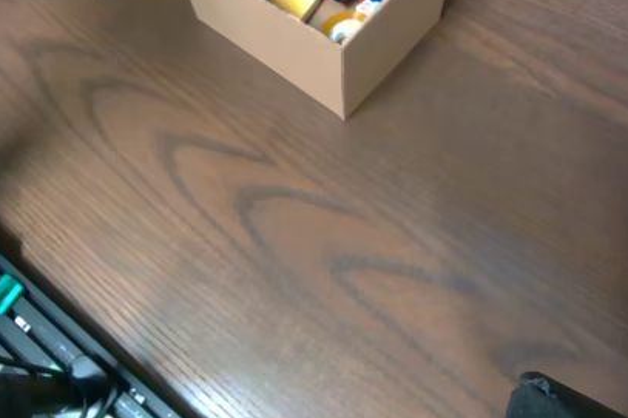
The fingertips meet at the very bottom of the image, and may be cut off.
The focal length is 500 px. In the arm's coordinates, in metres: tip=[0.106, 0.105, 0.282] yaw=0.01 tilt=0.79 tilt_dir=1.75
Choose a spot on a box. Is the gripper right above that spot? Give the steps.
Box: pixel (335, 70)
Where the gripper would land: (330, 411)
Gap right in the image ≈ 0.017 m
Gap up in the image ≈ 0.247 m
Image right, in the arm's axes = (cos(yaw), sin(yaw)) = (cos(0.01), sin(0.01)) = (1.000, 0.010)
Image up, in the arm's axes = (-sin(yaw), cos(yaw)) = (-0.010, 1.000)
Move = gap right · image right + gap up · image up = 0.017 · (1.000, 0.010) + 0.247 · (-0.010, 1.000) = (0.015, 0.247) m
Goal = tip + move = (0.106, 0.105) + (0.015, 0.247) = (0.121, 0.352) m
Distance to move = √(0.015² + 0.247²) = 0.247 m
Lined up (within 0.02 m)? 0.247 ≥ 0.02, so no
